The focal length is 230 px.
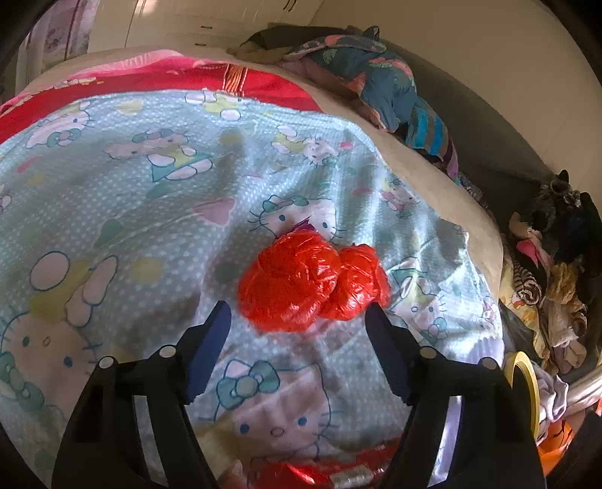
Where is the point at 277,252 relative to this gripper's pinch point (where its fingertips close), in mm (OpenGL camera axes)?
(-13, 32, -9)

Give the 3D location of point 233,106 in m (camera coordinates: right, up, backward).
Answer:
(-0.098, 0.211, -0.289)

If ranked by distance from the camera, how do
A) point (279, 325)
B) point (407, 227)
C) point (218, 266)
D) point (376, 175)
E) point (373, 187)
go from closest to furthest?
1. point (279, 325)
2. point (218, 266)
3. point (407, 227)
4. point (373, 187)
5. point (376, 175)

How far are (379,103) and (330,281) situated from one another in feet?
2.813

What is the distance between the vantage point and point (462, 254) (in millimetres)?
292

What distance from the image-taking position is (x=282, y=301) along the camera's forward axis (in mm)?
123

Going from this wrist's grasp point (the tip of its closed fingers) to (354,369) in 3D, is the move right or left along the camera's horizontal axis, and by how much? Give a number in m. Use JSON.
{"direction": "right", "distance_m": 0.040}

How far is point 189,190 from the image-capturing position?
0.568 ft

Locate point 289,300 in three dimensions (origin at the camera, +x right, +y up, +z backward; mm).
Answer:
(-5, -29, -124)

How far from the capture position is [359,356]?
155 mm

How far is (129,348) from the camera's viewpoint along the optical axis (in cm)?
8.0

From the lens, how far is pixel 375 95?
2.288 ft

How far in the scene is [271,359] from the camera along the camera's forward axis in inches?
5.35

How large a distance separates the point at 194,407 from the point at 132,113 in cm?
30.8

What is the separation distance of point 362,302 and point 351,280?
20 mm

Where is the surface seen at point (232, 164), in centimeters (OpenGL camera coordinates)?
(-6.5, 8.2, -21.1)

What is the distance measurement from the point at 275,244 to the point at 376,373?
0.122 m

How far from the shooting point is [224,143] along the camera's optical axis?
242 millimetres

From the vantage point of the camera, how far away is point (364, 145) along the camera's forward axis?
417 mm

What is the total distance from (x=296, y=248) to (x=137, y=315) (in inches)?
3.83

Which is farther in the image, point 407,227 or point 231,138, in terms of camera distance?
point 407,227

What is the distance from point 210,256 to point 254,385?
86 mm

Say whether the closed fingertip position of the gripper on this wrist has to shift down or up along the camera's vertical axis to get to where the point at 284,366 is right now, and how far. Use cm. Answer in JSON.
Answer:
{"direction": "down", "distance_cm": 4.2}

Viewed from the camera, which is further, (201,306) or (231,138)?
(231,138)

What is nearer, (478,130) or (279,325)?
(279,325)

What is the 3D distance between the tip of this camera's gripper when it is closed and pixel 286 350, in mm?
36

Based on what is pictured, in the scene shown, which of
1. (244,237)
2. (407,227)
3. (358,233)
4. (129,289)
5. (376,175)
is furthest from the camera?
(376,175)
